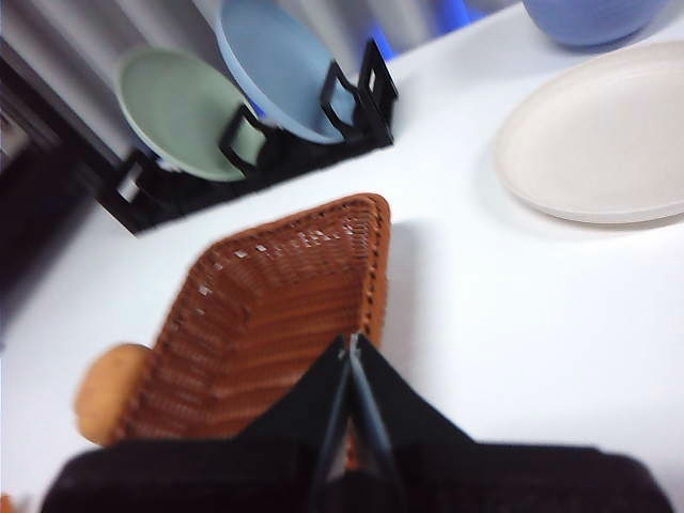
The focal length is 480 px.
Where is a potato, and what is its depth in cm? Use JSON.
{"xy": [102, 399], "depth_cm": 37.7}
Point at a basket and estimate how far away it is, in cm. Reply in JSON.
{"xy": [268, 310], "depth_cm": 42.8}
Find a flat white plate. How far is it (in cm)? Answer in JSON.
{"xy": [599, 150], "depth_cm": 37.8}
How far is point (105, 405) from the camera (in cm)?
37.3
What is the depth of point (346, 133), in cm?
53.5
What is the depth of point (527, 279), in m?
0.34
